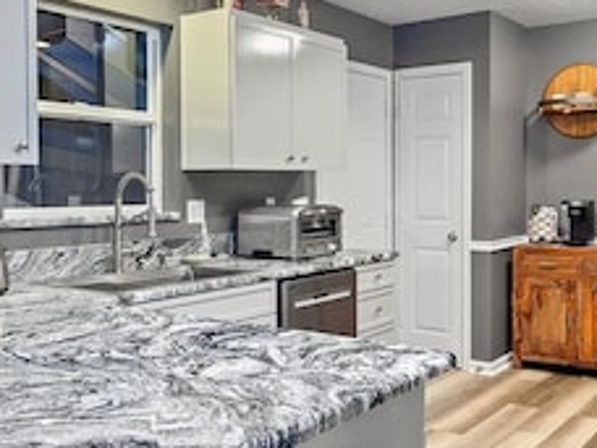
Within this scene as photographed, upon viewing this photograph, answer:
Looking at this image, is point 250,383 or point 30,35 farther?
point 30,35

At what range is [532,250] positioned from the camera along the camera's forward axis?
4775mm

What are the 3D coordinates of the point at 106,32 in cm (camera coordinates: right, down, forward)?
(-87, -87, 321)

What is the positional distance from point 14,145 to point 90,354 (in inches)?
49.9

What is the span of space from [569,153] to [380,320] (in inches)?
88.7

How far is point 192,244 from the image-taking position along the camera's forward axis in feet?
11.7

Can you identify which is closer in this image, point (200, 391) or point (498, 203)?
point (200, 391)

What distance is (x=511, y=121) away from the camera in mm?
5021

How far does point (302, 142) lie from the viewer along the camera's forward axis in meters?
3.80

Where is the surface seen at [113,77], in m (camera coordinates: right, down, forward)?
(-0.84, -0.67, 3.25)

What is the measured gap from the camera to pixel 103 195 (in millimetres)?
3218

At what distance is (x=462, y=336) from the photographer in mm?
4840

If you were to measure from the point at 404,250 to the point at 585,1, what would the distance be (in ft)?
6.59

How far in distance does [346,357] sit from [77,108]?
6.89 feet

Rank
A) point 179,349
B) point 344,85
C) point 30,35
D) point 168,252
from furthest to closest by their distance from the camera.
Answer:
1. point 344,85
2. point 168,252
3. point 30,35
4. point 179,349

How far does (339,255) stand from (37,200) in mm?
1504

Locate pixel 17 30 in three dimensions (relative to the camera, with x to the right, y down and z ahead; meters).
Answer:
(-0.96, -0.67, 2.42)

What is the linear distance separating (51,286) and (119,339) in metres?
1.35

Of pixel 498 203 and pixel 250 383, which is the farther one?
pixel 498 203

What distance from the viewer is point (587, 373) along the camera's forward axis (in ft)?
15.5

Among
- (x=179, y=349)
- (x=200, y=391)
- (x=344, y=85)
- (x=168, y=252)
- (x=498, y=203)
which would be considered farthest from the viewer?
(x=498, y=203)

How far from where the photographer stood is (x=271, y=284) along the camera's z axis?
3.04 metres

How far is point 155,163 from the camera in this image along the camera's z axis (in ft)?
11.1
